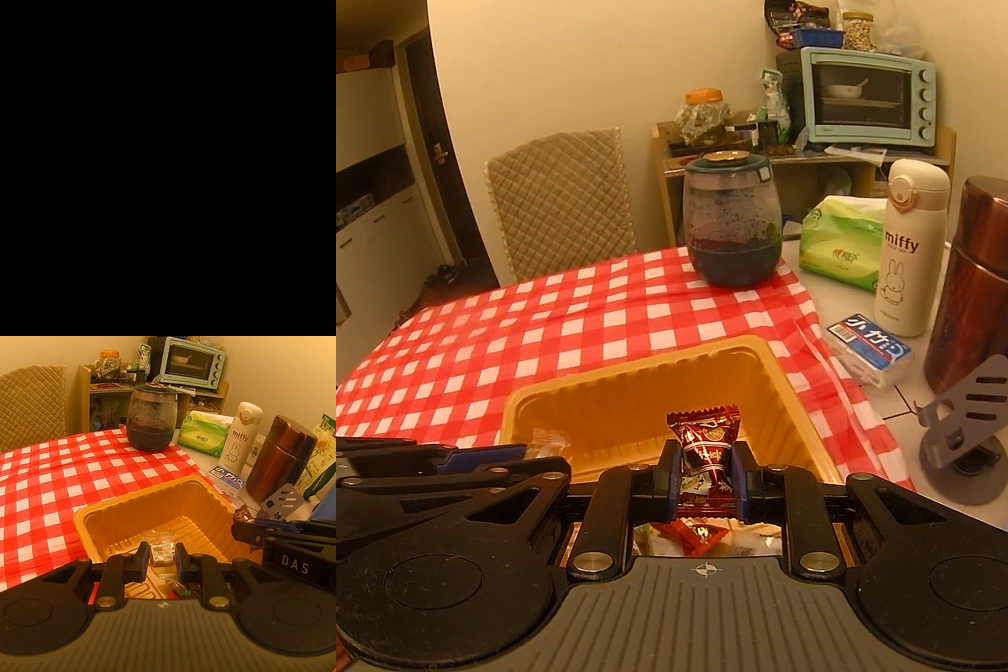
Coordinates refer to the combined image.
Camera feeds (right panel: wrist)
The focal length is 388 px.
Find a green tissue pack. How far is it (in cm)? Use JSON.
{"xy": [841, 243], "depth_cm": 46.3}
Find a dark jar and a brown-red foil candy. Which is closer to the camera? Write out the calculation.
Dark jar: at (731, 223), depth ≈ 43.1 cm
Brown-red foil candy: at (707, 445), depth ≈ 13.7 cm
Comparison: 13.7 < 43.1
Closer: brown-red foil candy
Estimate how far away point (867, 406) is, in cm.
31.4
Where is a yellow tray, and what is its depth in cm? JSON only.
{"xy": [629, 383], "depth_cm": 29.7}
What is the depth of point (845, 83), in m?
0.844
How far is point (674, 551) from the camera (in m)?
0.221
